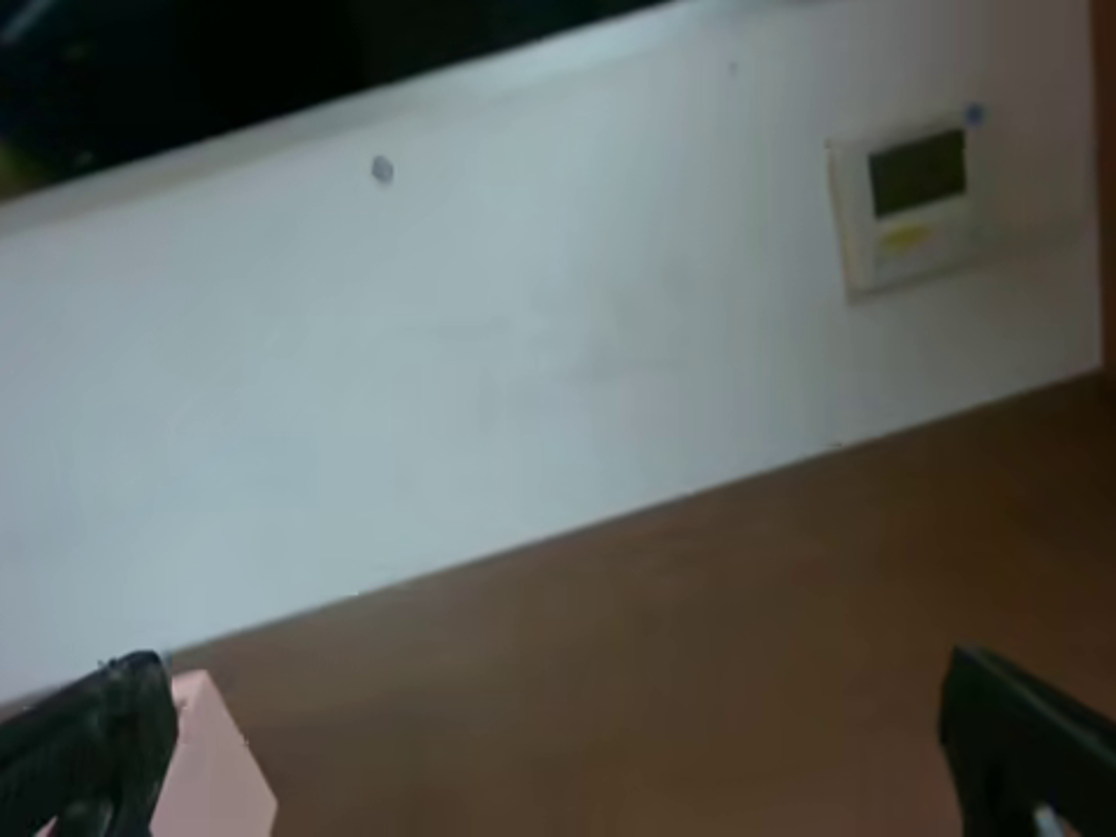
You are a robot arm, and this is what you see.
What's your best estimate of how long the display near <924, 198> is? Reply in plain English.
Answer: The span of the display near <924, 198> along its longest direction is 7.7 centimetres.
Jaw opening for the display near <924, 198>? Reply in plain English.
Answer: The width across the display near <924, 198> works out to 5.2 centimetres.
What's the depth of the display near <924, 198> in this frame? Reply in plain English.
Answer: The display near <924, 198> is at a depth of 60.2 centimetres.
